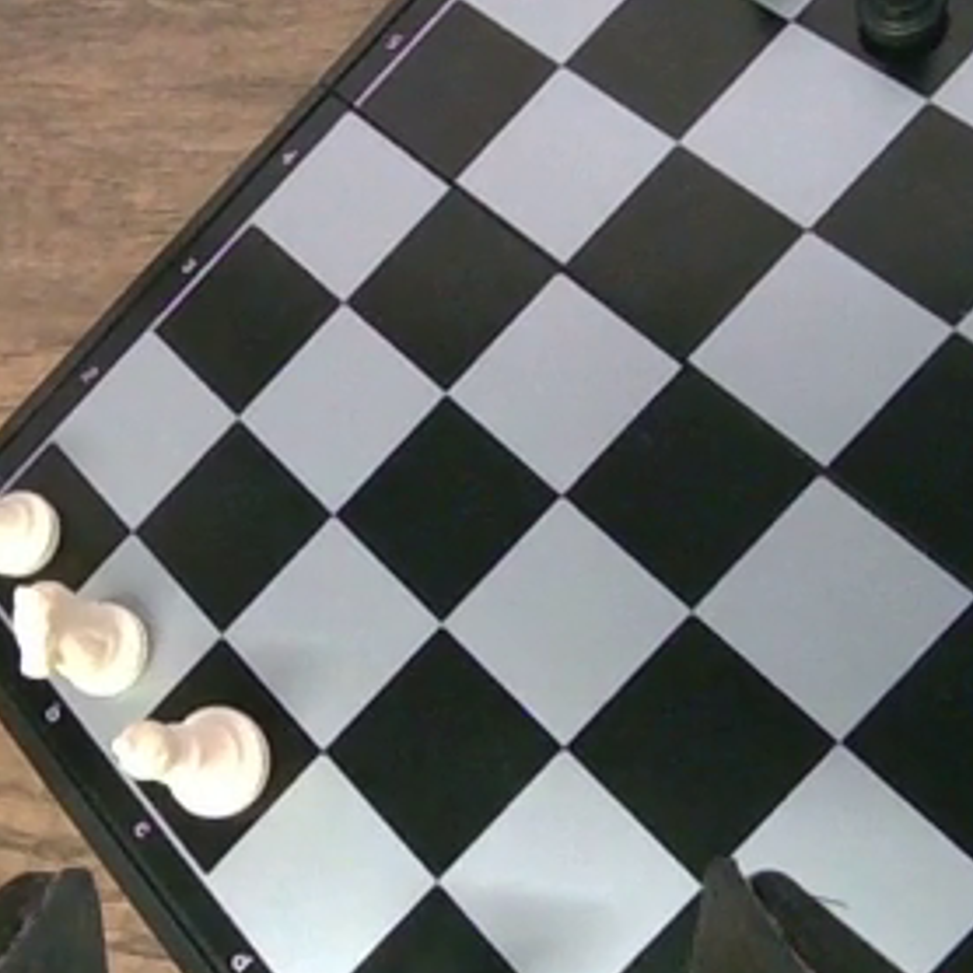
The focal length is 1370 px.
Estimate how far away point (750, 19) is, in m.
0.261
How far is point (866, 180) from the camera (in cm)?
24.2
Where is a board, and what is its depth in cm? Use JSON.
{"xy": [666, 449], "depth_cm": 24.1}
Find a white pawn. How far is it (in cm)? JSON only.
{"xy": [215, 761], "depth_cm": 24.2}
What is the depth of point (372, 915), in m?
0.235
